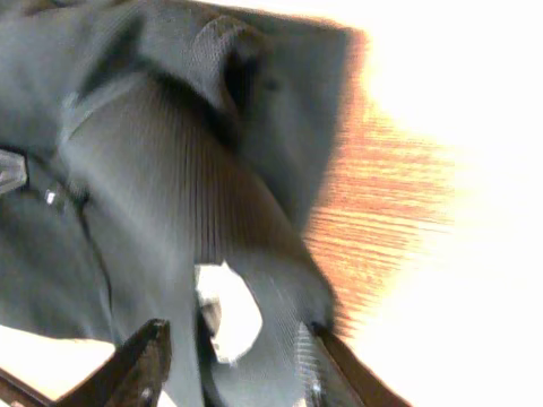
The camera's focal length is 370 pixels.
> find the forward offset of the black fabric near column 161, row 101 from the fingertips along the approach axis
about 2.5 inches
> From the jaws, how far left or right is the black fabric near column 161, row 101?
left 1.1 inches
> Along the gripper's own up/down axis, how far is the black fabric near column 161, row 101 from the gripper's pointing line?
up 1.9 inches
